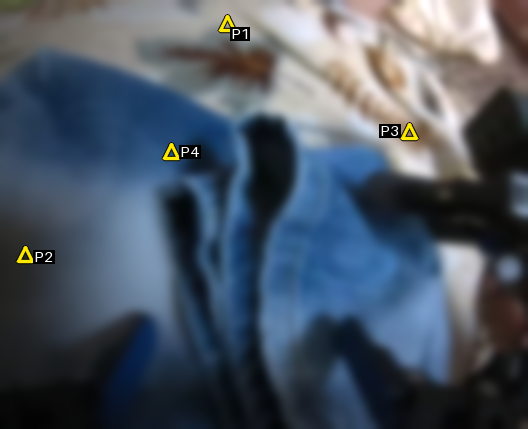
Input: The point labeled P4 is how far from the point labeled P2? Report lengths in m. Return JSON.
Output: {"value_m": 0.087}
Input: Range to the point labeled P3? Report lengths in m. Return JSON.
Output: {"value_m": 0.298}
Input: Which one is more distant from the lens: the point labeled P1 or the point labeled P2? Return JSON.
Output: {"value": "point labeled P1"}
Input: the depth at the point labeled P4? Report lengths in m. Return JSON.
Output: {"value_m": 0.129}
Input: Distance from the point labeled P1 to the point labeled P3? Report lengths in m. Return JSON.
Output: {"value_m": 0.240}
